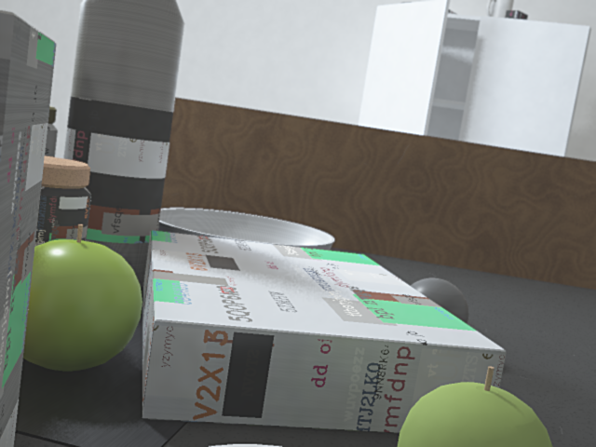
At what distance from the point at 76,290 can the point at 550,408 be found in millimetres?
317

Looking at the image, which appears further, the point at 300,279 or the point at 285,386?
the point at 300,279

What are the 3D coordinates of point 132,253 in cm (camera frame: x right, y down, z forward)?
(-14.2, 2.6, 61.3)

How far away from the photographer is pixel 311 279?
0.511 meters

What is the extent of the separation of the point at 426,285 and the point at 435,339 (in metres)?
0.169

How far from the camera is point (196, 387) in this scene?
0.366m

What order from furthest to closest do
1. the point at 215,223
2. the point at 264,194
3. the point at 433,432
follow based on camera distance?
1. the point at 264,194
2. the point at 215,223
3. the point at 433,432

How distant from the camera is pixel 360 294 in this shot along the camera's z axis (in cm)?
48.6

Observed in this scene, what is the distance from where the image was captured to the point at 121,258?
1.369ft

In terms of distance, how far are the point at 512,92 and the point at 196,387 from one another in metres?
2.008

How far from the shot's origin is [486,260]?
101.7cm

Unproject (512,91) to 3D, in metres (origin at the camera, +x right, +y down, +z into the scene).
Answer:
(0.655, -0.402, 2.182)

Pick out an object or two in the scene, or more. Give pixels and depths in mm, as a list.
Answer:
- box (293,338): 373 mm

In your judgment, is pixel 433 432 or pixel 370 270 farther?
pixel 370 270

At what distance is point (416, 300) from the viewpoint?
1.628 ft

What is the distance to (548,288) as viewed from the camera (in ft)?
3.164

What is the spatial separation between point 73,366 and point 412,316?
20.3 centimetres

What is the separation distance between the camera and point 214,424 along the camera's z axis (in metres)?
0.374
